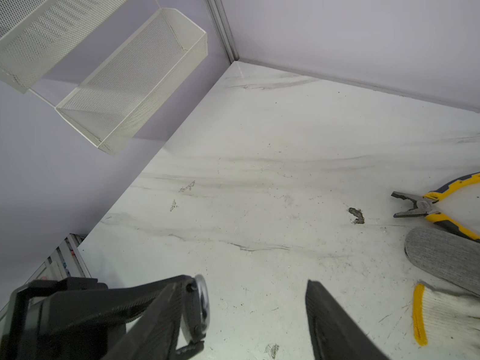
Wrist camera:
Say how far the tool tip is from the white knit glove seen at (x=458, y=322).
a. 0.187 m b. 0.341 m c. 0.103 m
b
